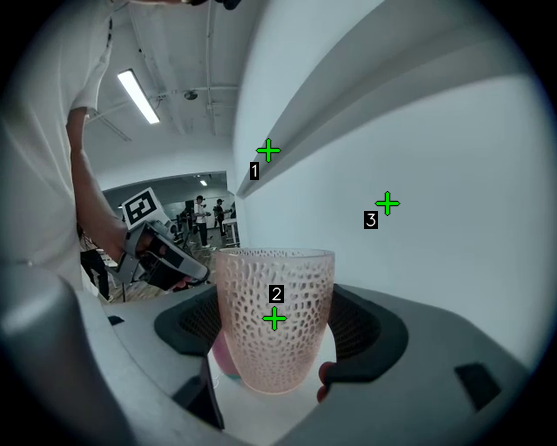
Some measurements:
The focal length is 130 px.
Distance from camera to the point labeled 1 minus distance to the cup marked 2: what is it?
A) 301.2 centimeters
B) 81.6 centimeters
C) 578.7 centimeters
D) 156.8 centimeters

B

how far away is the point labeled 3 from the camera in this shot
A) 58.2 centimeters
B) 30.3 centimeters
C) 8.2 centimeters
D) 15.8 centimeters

B

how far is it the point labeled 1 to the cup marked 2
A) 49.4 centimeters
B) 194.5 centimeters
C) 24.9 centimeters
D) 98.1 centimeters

D

